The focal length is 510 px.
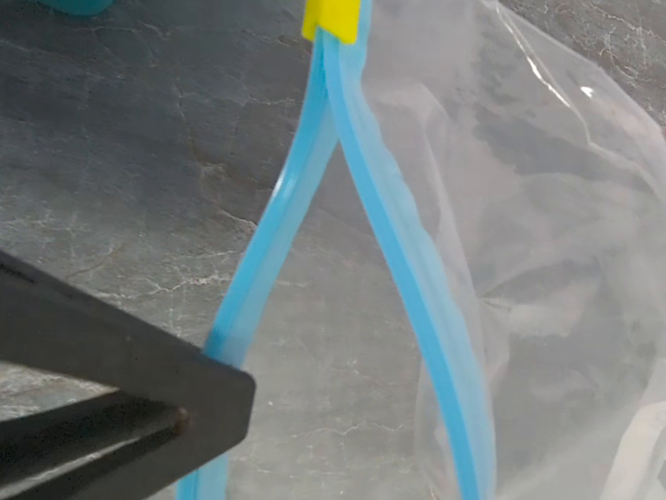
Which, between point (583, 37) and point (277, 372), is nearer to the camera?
point (277, 372)

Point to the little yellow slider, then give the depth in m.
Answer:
(333, 1), 0.111 m

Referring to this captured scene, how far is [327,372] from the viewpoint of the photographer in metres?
0.28

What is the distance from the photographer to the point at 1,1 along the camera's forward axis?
28.2cm

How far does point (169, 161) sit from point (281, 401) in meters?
0.12

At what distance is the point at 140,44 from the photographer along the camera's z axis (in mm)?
289

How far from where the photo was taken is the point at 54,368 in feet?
0.34

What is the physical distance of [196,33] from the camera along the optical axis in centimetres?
29.5

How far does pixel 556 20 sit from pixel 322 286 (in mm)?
244

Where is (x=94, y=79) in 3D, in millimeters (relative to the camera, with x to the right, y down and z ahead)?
(-105, -74, 282)

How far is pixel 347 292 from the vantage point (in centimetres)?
28.5

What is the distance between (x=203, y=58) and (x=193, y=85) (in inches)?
0.57

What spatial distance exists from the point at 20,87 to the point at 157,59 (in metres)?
0.06

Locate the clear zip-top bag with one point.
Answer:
(564, 228)

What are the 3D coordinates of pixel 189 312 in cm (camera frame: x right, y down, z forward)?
(-6.4, 2.8, 27.1)

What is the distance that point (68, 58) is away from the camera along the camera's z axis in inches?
11.12

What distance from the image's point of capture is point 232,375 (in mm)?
130

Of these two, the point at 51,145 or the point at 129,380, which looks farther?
the point at 51,145

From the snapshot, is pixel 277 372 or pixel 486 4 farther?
pixel 486 4
